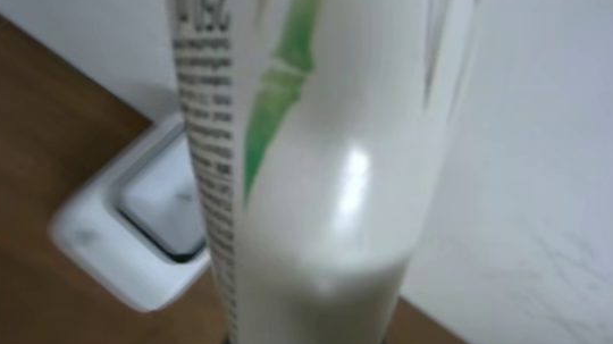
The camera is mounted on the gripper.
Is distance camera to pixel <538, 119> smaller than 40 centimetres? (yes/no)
Yes.

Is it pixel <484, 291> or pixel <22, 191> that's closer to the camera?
Pixel <22, 191>.

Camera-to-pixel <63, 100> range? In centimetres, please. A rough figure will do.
31 centimetres.

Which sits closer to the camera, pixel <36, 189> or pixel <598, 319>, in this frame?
Pixel <36, 189>.

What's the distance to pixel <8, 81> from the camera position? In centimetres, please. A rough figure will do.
29 centimetres.

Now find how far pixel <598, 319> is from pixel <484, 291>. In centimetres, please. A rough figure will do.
10 centimetres.

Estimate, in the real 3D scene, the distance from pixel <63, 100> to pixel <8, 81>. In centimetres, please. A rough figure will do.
4 centimetres.

